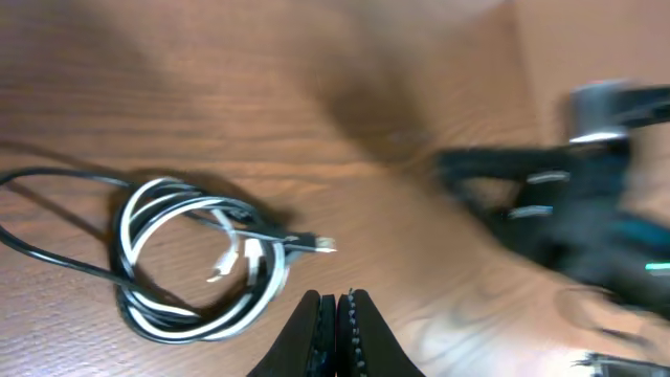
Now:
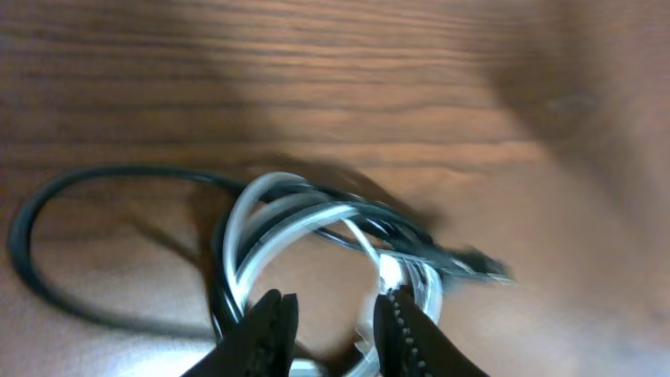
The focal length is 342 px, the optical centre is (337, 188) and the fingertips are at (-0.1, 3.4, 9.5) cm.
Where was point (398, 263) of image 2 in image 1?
[255, 242]
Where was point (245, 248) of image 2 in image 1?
[138, 227]
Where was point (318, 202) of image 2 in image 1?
[193, 198]
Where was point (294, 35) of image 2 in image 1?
[183, 86]
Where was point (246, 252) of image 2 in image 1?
[139, 229]
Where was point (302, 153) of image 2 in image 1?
[185, 166]
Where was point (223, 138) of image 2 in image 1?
[125, 154]
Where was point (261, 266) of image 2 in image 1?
[149, 238]
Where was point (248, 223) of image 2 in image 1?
[140, 210]
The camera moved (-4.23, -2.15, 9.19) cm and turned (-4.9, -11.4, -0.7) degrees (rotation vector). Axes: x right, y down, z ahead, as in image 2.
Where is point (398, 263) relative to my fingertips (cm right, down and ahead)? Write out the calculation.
Match in image 1: (255, 242)
Lens distortion: small
Corrected for the turn = (255, 242) rotated by (4.9, 11.4, 0.7) degrees = (325, 211)
Parallax in x = 325 - 398 = -73 px
Pixels from centre = 325 - 337 = -12 px
Depth = (focal length · move right - pixels from centre · move ahead) / parallax = (342 · (-4.23) - (-12) · 9.19) / (-73) = (-1446.66 - (-110.28)) / (-73) = -1336.38 / (-73) = 18.3 cm
Right of the camera = (x - centre x) · depth / focal length = (398 - 337) · 18.3 / 342 = 3.3 cm
Down from the camera = (y - centre y) · depth / focal length = (263 - 188) · 18.3 / 342 = 4.0 cm
Offset = (right, down, depth) - fingertips = (3.3, 4.0, 18.3) - (-0.1, 3.4, 9.5) = (3.4, 0.6, 8.8) cm
Between the fingers? no
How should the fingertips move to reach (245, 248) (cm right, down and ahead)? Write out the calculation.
Match in image 1: (138, 227)
Lens distortion: small
Corrected for the turn = (138, 227) rotated by (4.9, 11.4, 0.7) degrees = (221, 194)
Parallax in y = 194 - 248 = -54 px
Pixels from centre = 194 - 188 = 6 px
Depth = (focal length · move down - pixels from centre · move ahead) / parallax = (342 · (-2.15) - 6 · 9.19) / (-54) = (-735.3 - 55.14) / (-54) = -790.44 / (-54) = 14.6 cm
Right of the camera = (x - centre x) · depth / focal length = (245 - 337) · 14.6 / 342 = -3.9 cm
Down from the camera = (y - centre y) · depth / focal length = (248 - 188) · 14.6 / 342 = 2.6 cm
Offset = (right, down, depth) - fingertips = (-3.9, 2.6, 14.6) - (-0.1, 3.4, 9.5) = (-3.8, -0.8, 5.1) cm
Between the fingers? no
